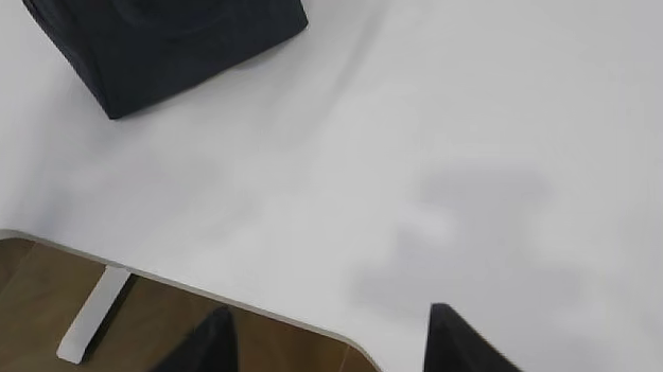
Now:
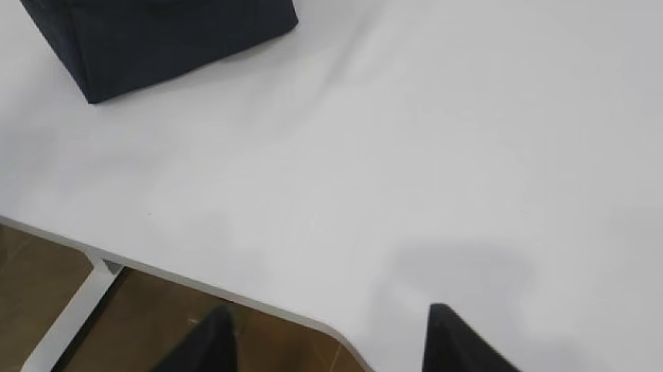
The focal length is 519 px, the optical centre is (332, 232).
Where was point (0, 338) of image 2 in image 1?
[36, 317]
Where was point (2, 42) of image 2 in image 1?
[20, 56]
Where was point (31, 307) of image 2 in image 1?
[63, 287]
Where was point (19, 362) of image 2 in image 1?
[57, 338]
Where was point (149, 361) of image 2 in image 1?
[177, 335]
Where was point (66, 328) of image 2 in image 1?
[97, 305]
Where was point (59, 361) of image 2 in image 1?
[94, 338]
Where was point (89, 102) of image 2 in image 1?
[110, 118]
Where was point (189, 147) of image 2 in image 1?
[208, 161]
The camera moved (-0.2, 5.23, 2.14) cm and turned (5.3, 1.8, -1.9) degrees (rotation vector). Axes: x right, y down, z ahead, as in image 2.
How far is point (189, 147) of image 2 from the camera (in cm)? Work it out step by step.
In image 1: (208, 161)
Lens distortion: small
Without the rotation = (208, 161) rotated by (-5.3, -1.8, 1.9) degrees = (193, 205)
Disparity in y = 205 - 147 = 58 px
Pixels from centre = 205 - 232 = -27 px
Depth = (focal length · move down - pixels from centre · move ahead) / disparity = (519 · 5.23 - (-27) · 2.14) / 58 = (2714.37 - (-57.78)) / 58 = 2772.15 / 58 = 47.8 cm
